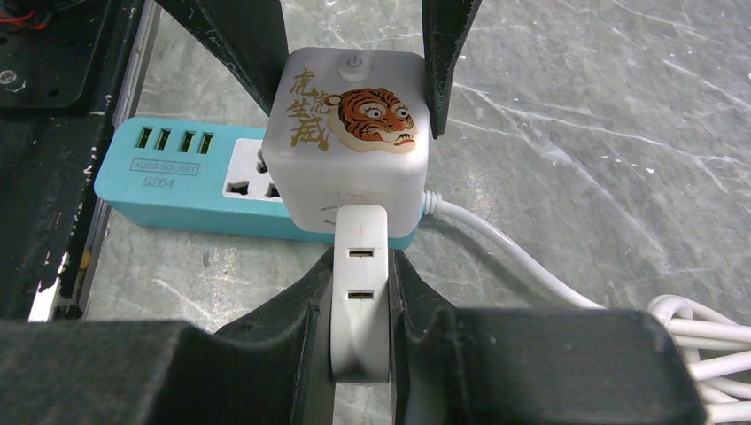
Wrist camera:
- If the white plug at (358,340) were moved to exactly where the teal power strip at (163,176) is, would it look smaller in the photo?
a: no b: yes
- b
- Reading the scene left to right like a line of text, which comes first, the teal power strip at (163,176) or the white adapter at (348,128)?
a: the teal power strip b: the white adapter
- a
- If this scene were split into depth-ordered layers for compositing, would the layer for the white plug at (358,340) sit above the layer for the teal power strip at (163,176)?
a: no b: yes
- b
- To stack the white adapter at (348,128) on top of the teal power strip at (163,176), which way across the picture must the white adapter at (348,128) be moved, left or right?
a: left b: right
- a
